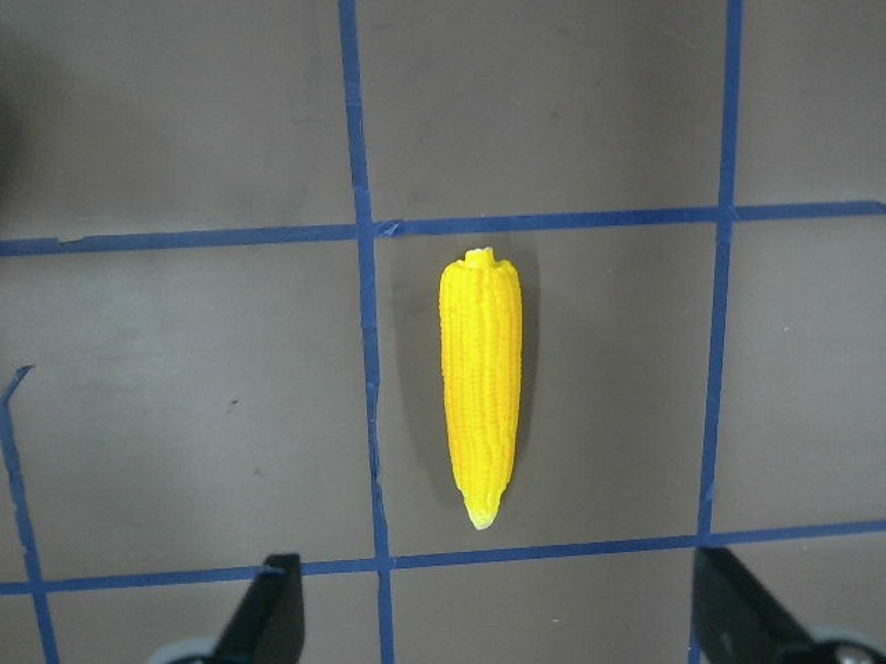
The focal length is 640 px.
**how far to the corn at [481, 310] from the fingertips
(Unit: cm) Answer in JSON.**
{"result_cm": 23.0}

